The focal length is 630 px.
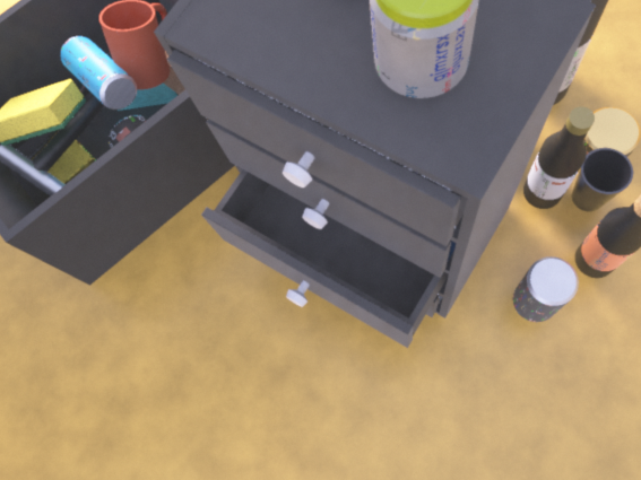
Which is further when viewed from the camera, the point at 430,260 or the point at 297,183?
the point at 430,260

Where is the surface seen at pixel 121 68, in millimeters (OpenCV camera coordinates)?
(-276, -239, 897)

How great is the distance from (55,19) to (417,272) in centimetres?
66.3

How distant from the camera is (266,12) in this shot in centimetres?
56.0

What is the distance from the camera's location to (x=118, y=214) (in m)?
0.93

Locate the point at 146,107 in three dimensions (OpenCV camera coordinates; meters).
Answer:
(-0.298, -0.227, 1.103)

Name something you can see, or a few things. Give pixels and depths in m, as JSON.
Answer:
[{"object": "can", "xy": [545, 289], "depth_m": 0.798}, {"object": "sponge", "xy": [36, 113], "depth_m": 0.878}, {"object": "bottle", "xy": [559, 160], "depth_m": 0.816}]

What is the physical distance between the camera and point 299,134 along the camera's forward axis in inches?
21.69

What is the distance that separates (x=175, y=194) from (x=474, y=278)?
1.564ft

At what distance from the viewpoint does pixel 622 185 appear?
2.879ft

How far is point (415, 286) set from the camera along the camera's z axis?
81.5 centimetres

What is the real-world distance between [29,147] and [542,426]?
0.94m

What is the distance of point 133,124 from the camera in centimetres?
101.1

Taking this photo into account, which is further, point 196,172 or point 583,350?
point 196,172

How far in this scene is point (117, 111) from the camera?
1.11m

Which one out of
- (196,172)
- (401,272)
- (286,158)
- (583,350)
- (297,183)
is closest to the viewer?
(297,183)

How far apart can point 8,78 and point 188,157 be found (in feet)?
1.03

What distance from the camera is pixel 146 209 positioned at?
96.7 cm
